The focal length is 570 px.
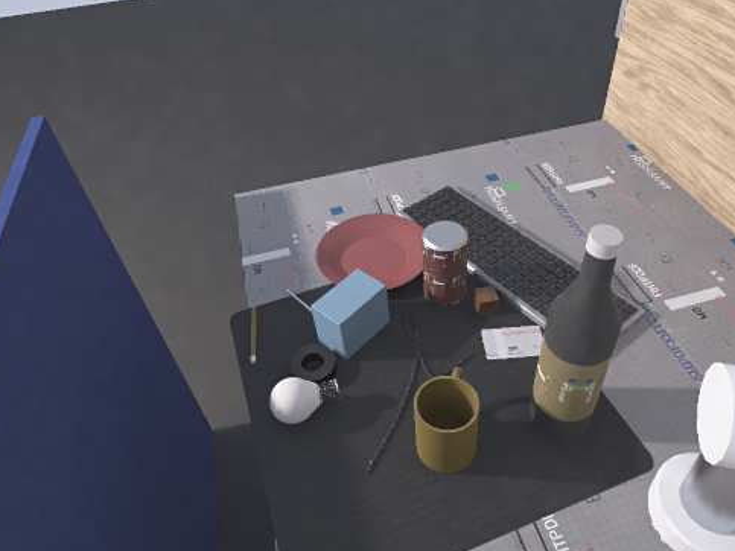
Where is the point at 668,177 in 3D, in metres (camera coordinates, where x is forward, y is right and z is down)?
(1.049, 0.577, -0.188)

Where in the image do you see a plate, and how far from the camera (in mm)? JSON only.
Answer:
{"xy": [372, 248], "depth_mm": 973}

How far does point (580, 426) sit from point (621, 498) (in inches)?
3.46

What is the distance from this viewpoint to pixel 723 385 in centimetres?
47.5

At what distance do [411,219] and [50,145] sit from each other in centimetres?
61.2

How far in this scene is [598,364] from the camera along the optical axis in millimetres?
591

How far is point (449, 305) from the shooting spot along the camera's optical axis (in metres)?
0.862

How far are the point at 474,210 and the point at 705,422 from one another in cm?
56.8

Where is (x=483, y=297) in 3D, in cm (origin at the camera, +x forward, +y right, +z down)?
(83.5, 17.3, 3.3)

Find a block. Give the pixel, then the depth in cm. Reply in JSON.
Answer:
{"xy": [486, 300], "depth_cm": 83.0}

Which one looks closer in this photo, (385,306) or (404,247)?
(385,306)

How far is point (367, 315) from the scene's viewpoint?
0.802 meters

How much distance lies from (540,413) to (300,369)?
0.323m

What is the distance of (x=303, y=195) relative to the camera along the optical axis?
110.8 centimetres

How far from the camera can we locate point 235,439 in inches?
64.08

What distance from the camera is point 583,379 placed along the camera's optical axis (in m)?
0.607

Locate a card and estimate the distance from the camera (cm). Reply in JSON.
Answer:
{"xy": [512, 341], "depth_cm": 80.8}

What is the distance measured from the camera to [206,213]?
2.395 metres
